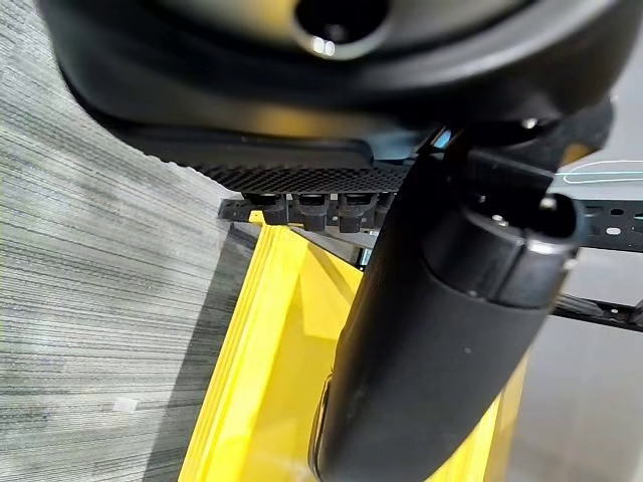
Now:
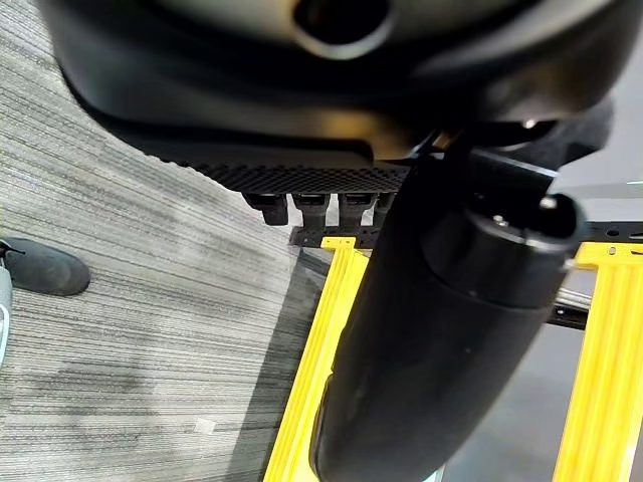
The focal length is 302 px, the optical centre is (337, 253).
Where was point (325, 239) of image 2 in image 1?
[253, 213]
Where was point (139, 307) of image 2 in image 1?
[40, 279]
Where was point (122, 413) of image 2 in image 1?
[26, 392]
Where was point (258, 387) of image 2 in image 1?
[186, 364]
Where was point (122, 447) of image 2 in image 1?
[28, 428]
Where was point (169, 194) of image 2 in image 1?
[73, 155]
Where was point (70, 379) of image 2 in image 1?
out of view
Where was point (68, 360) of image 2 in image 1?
out of view
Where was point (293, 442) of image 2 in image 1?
[218, 411]
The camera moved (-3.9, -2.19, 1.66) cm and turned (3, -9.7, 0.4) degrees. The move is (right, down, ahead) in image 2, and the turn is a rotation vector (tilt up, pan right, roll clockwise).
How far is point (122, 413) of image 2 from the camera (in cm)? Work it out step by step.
Same point in image 1: (26, 392)
Lens distortion: too large to triangulate
Depth ≈ 51.3 cm
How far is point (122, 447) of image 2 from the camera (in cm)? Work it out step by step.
Same point in image 1: (28, 428)
Lens distortion: too large to triangulate
Depth ≈ 51.4 cm
